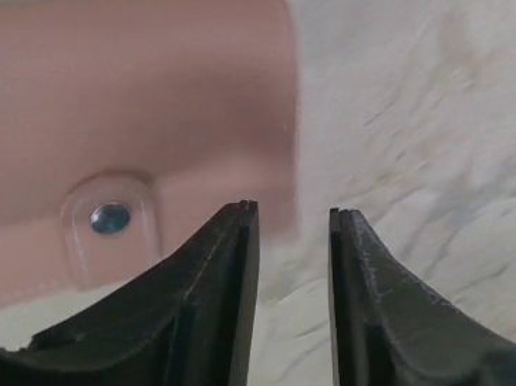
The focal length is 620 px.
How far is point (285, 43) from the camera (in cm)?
15.9
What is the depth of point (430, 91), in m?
0.214
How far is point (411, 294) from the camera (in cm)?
8.9
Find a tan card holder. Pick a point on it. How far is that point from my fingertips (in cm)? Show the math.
Where the fingertips would meet: pixel (292, 216), depth ~ 14.8 cm
Tan card holder: pixel (33, 134), depth ~ 13.9 cm
Forward = object depth - fingertip depth = 13.9 - 14.8 = -0.9 cm
Right of the fingertips ~ -5.8 cm
Down from the fingertips ~ -2.0 cm
Distance = sqrt(forward**2 + right**2 + down**2) = sqrt((-0.9)**2 + (-5.8)**2 + (-2.0)**2) = 6.2 cm
